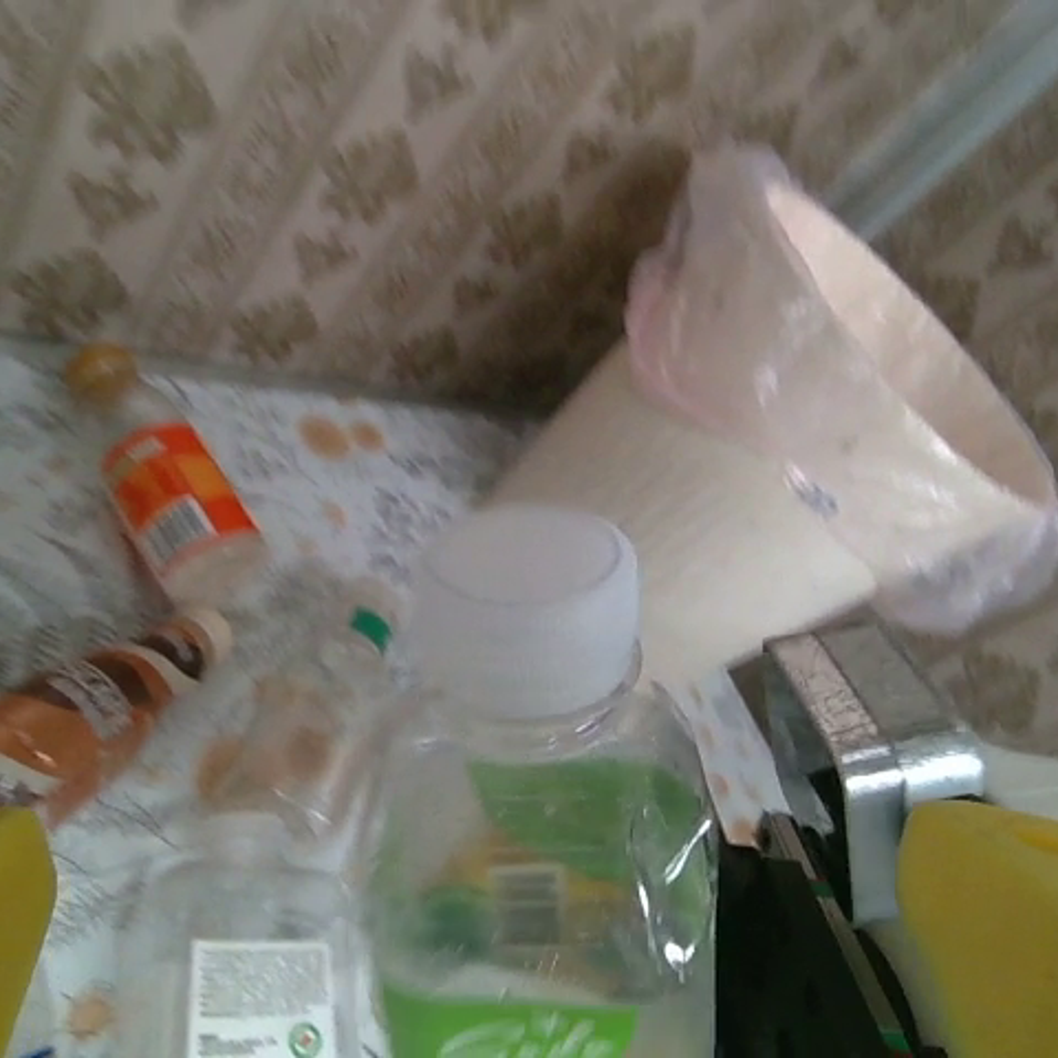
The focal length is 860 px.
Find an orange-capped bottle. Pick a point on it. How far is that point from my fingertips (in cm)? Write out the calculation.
Where the fingertips would meet: at (478, 844), depth ~ 9.4 cm
Orange-capped bottle: at (197, 538), depth ~ 42.9 cm
Ahead = object depth - fingertip depth = 42.9 - 9.4 = 33.5 cm
Right of the fingertips ~ -13.4 cm
Down from the fingertips ~ -3.0 cm
Distance = sqrt(ahead**2 + right**2 + down**2) = sqrt(33.5**2 + (-13.4)**2 + (-3.0)**2) = 36.2 cm
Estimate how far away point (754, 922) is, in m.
0.18
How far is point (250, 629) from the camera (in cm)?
48.7
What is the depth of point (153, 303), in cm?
55.1
